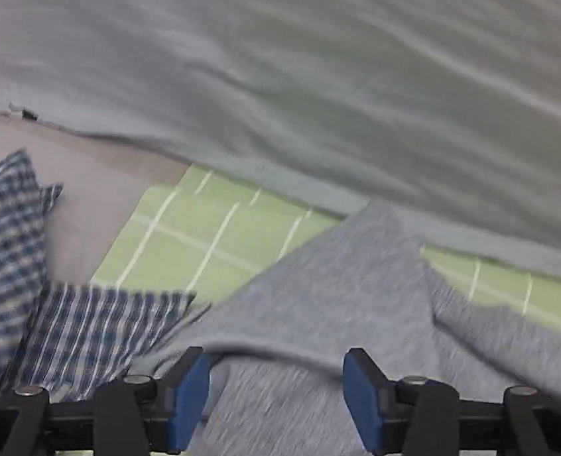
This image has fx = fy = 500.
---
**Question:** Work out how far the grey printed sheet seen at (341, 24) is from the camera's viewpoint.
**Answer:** 0.268 meters

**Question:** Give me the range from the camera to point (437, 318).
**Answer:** 0.288 meters

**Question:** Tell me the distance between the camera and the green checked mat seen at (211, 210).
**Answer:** 0.333 meters

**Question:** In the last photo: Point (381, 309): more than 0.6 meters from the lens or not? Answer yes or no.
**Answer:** No

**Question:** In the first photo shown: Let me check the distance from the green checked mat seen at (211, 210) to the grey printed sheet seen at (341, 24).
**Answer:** 0.149 meters

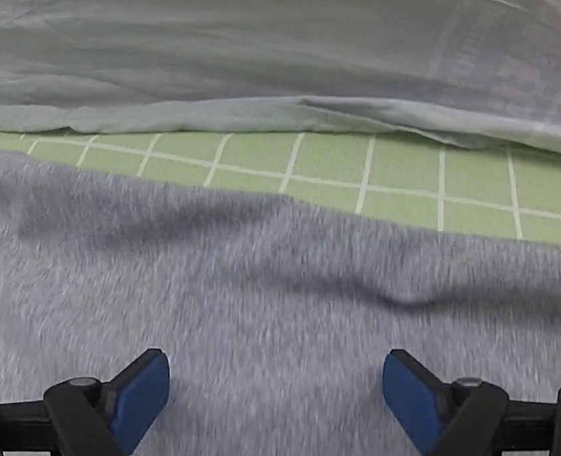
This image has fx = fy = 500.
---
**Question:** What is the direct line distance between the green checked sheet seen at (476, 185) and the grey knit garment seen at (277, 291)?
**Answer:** 0.100 meters

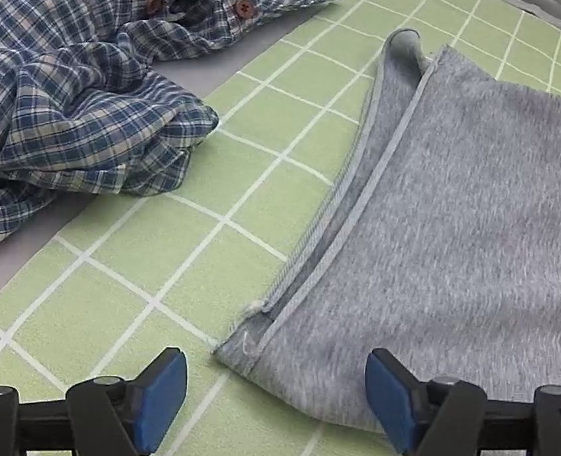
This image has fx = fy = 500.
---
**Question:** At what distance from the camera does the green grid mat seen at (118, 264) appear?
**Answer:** 0.185 meters

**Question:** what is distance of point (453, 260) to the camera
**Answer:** 0.195 meters

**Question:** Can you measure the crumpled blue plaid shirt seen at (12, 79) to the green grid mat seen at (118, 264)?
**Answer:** 0.084 meters

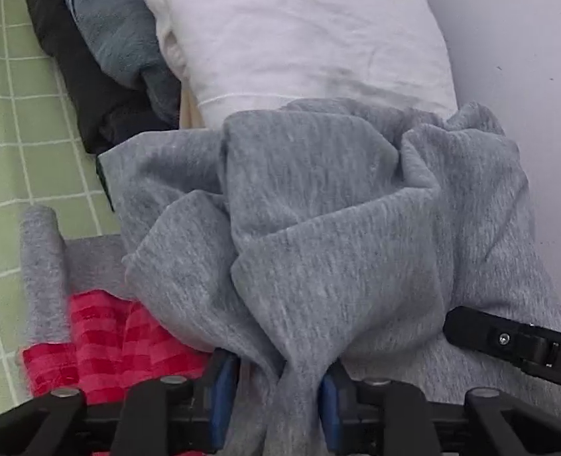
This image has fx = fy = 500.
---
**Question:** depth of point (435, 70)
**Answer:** 0.308 meters

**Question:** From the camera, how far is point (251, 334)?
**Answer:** 0.129 meters

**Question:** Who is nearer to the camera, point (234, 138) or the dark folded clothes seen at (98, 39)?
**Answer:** Point (234, 138)

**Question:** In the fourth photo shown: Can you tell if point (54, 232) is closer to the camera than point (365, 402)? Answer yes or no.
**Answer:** No

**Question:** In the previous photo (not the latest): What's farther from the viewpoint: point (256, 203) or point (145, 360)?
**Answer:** Point (256, 203)

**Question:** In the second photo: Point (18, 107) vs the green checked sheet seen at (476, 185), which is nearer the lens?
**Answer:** The green checked sheet seen at (476, 185)

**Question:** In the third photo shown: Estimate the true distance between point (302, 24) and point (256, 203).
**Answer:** 0.161 meters

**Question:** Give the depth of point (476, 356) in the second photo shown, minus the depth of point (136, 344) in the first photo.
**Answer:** -0.108 meters

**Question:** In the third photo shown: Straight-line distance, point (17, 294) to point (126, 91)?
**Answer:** 0.118 meters

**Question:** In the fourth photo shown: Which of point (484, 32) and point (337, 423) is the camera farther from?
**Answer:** Point (484, 32)

